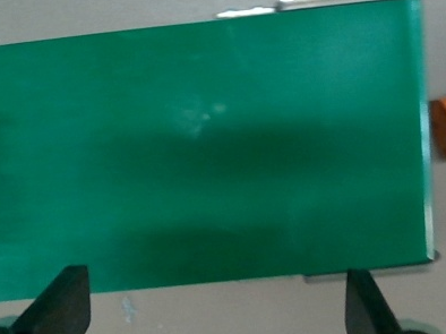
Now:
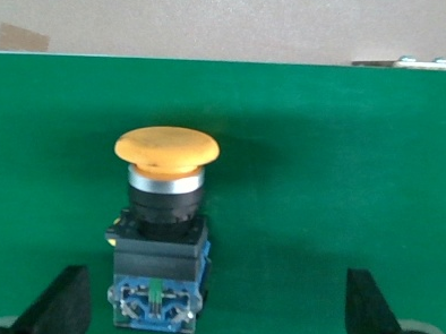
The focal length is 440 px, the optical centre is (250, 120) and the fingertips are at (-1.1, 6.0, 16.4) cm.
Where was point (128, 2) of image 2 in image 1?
[33, 6]
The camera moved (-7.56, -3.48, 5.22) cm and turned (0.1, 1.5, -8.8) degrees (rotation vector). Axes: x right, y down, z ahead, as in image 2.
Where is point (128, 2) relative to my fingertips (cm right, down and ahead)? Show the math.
In image 1: (33, 6)
Lens distortion: small
Corrected for the turn = (33, 6) rotated by (-0.1, -1.5, 8.8) degrees = (39, -28)
Disparity in x = 39 - 128 = -89 px
Pixels from centre = 39 - 250 = -211 px
Depth = (focal length * move right - pixels from centre * move ahead) / disparity = (440 * (-7.56) - (-211) * 5.22) / (-89) = (-3326.4 - (-1101.42)) / (-89) = -2224.98 / (-89) = 25.0 cm
Right of the camera = (x - centre x) * depth / focal length = (128 - 250) * 25.0 / 440 = -6.9 cm
Down from the camera = (y - centre y) * depth / focal length = (2 - 120) * 25.0 / 440 = -6.7 cm
Offset = (right, down, depth) - fingertips = (-6.9, -6.7, 25.0) - (-1.1, 6.0, 16.4) = (-5.8, -12.7, 8.6) cm
Between the fingers? no
